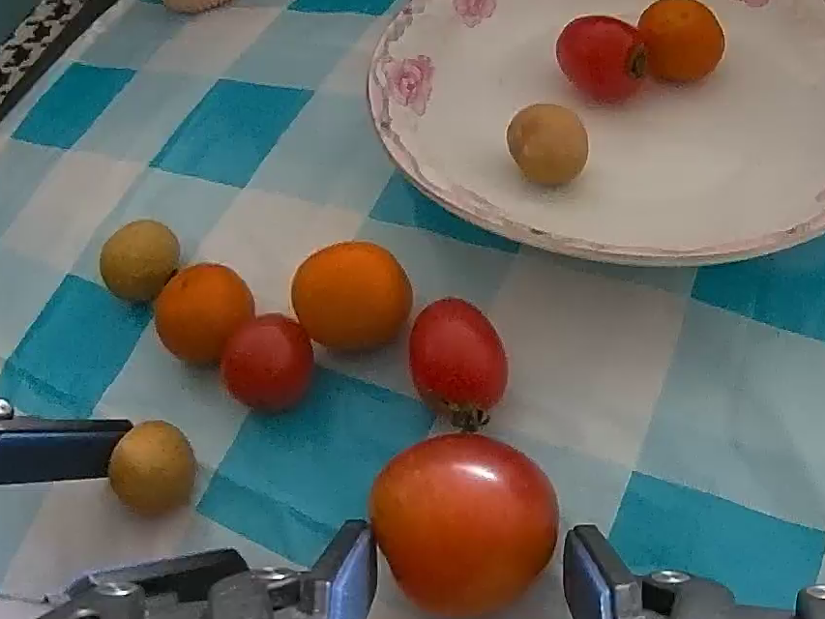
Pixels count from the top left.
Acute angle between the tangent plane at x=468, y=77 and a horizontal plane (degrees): 22°
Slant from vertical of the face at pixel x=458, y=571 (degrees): 47°
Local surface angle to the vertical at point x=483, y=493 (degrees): 71°
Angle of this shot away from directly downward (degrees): 36°
